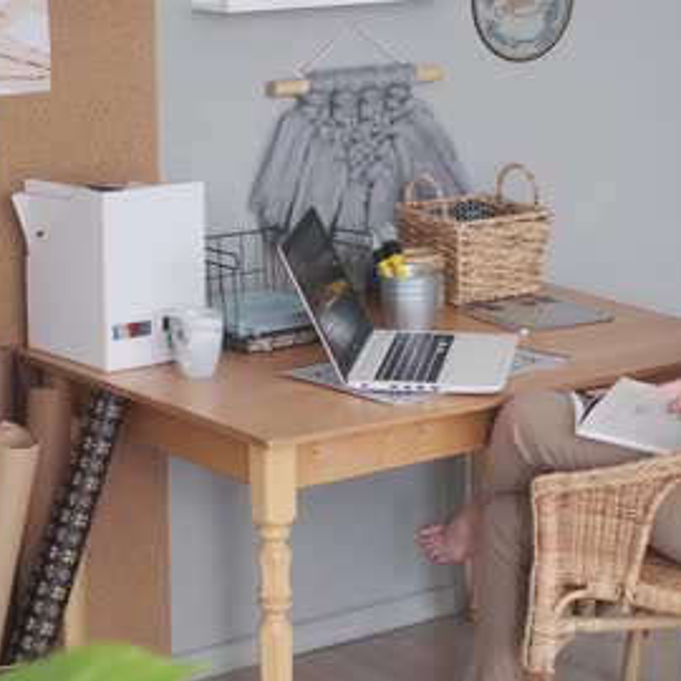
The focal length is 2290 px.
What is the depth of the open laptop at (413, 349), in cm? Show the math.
Opposite edges: (279, 245), (506, 386)
Physical size ≈ 37.7 cm
Size in the image = √((506 − 279)² + (386 − 245)²) = 267 px
Distance from the camera = focal length × physical size / size in the image = 2290 × 37.7 / 267 = 323.3 cm
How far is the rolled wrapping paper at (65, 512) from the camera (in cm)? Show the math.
Opposite edges: (104, 392), (27, 661)
Physical size ≈ 40.2 cm
Size in the image = √((104 − 27)² + (661 − 392)²) = 280 px
Distance from the camera = focal length × physical size / size in the image = 2290 × 40.2 / 280 = 328.8 cm
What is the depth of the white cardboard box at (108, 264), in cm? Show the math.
Opposite edges: (24, 275), (206, 275)
Physical size ≈ 25.7 cm
Size in the image = 206 − 24 = 182 px
Distance from the camera = focal length × physical size / size in the image = 2290 × 25.7 / 182 = 323.4 cm
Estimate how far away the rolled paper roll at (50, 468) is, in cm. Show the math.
Opposite edges: (35, 387), (22, 606)
Physical size ≈ 32.0 cm
Size in the image = √((35 − 22)² + (606 − 387)²) = 219 px
Distance from the camera = focal length × physical size / size in the image = 2290 × 32.0 / 219 = 334.6 cm
